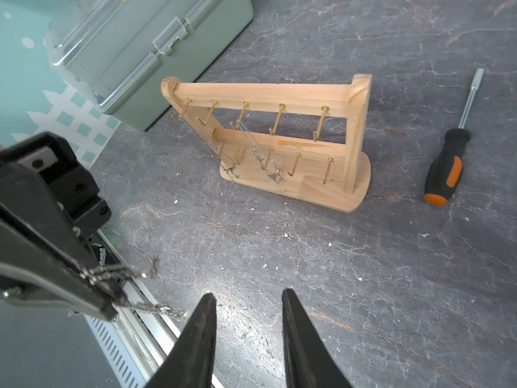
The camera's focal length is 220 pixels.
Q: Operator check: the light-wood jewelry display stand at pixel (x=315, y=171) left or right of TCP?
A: I'd say right.
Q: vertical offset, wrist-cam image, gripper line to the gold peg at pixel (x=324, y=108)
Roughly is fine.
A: Shift 0.06 m up to line up.
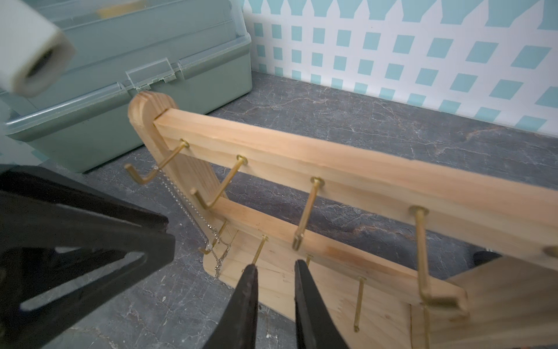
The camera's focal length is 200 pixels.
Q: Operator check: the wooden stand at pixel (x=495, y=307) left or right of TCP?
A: I'd say right.
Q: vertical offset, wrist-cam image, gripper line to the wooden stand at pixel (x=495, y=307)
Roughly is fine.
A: Shift 0.02 m down to line up.
